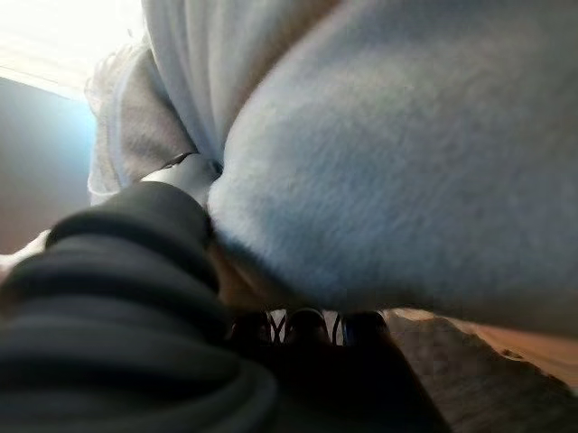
Find the distance between the point at (170,138) and the camera. [millimetres]
The camera is 94 mm from the point at (170,138).
Taking depth into account, what's the distance between the point at (189,146) and the point at (170,138), in millimetres?
They're about 7 mm apart.
distance from camera to the point at (189,146), in millimetres?
95 mm.
